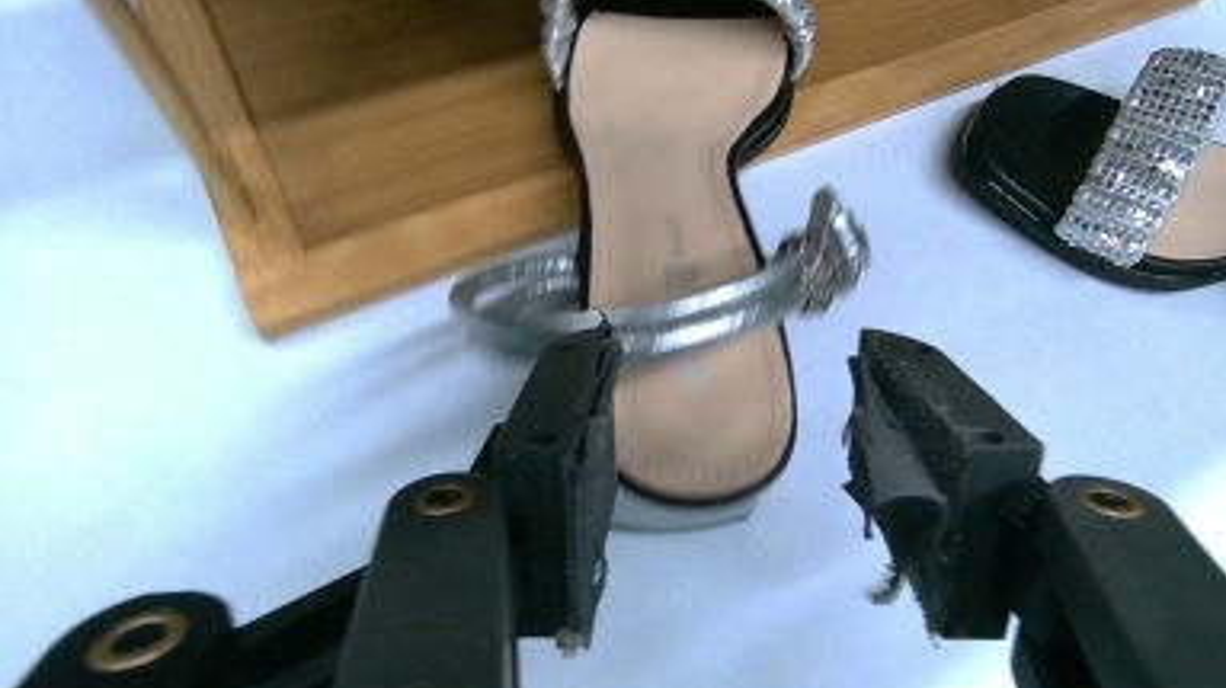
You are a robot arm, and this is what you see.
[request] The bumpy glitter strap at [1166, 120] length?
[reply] 87 mm
